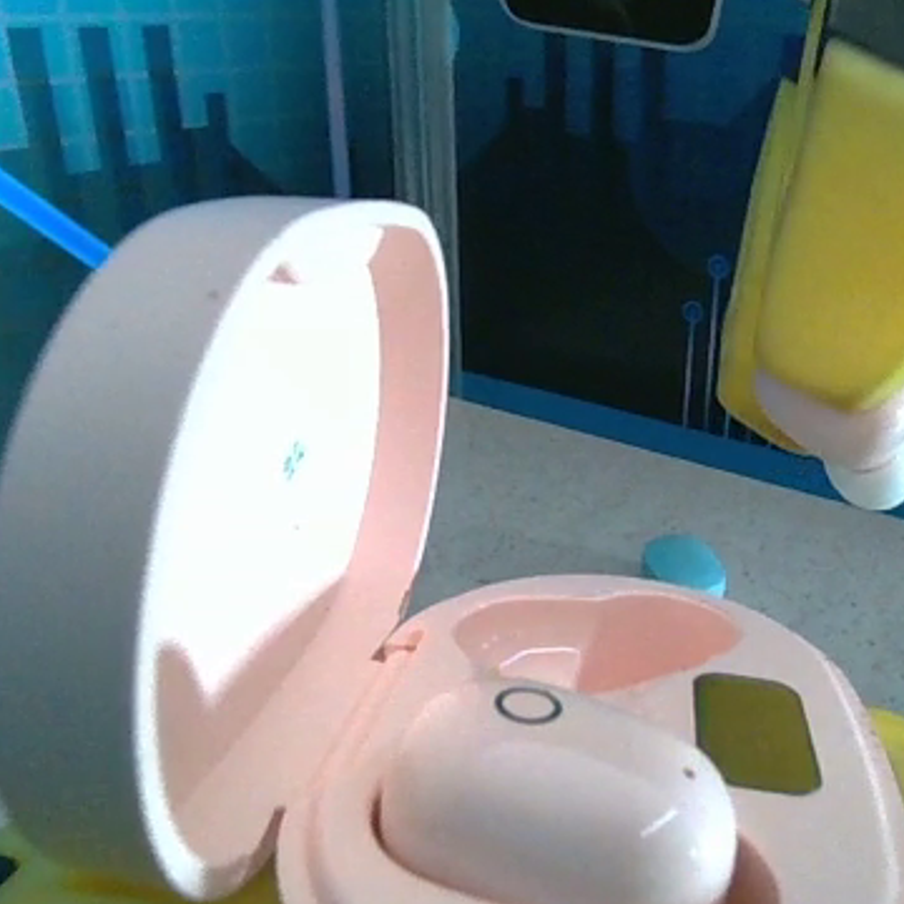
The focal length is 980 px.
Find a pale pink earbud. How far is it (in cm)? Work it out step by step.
Location: (536, 799)
Endpoints: (402, 739), (727, 885)
Size in the image = sqrt((727 - 402)^2 + (885 - 739)^2) = 356 px
True size ≈ 2.1 cm
Distance = focal length * true size / size in the image = 980 * 2.1 / 356 = 5.8 cm
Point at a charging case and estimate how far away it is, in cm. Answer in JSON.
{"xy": [207, 671], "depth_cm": 6.6}
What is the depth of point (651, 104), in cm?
72.2
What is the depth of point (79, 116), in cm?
59.8
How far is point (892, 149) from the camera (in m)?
0.106
